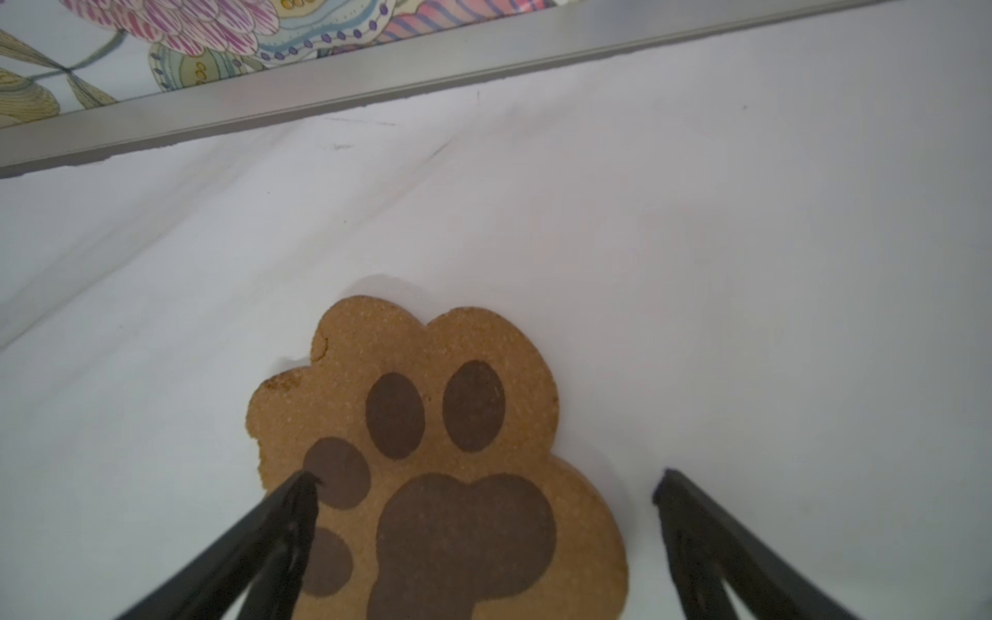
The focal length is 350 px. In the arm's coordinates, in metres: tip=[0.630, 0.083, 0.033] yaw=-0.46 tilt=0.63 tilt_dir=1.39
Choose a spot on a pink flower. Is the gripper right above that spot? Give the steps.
Pink flower: pixel (184, 24)
Where the gripper would land: (486, 478)
Gap right in the image ~ -0.134 m
Gap up in the image ~ 0.167 m
Image right, in the arm's axes = (cos(yaw), sin(yaw)) = (cos(-0.46), sin(-0.46)) = (0.896, -0.444)
Image up, in the arm's axes = (-sin(yaw), cos(yaw)) = (0.444, 0.896)
Move = gap right * image right + gap up * image up = -0.134 * (0.896, -0.444) + 0.167 * (0.444, 0.896) = (-0.046, 0.209) m
Target = tip + move = (0.630, 0.083) + (-0.046, 0.209) = (0.584, 0.292) m
Length of the move = sqrt((-0.046)**2 + 0.209**2) = 0.214 m
Lined up (within 0.02 m)? 0.214 >= 0.02, so no
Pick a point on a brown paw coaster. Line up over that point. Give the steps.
Brown paw coaster: pixel (463, 526)
Where the gripper would land: (486, 478)
Gap right in the image ~ -0.007 m
Gap up in the image ~ -0.012 m
Image right, in the arm's axes = (cos(yaw), sin(yaw)) = (cos(-0.46), sin(-0.46)) = (0.896, -0.444)
Image up, in the arm's axes = (-sin(yaw), cos(yaw)) = (0.444, 0.896)
Move = gap right * image right + gap up * image up = -0.007 * (0.896, -0.444) + (-0.012) * (0.444, 0.896) = (-0.012, -0.008) m
Target = tip + move = (0.630, 0.083) + (-0.012, -0.008) = (0.618, 0.075) m
Length of the move = sqrt((-0.012)**2 + (-0.008)**2) = 0.014 m
Already lined up (within 0.02 m)? 0.014 < 0.02, so yes
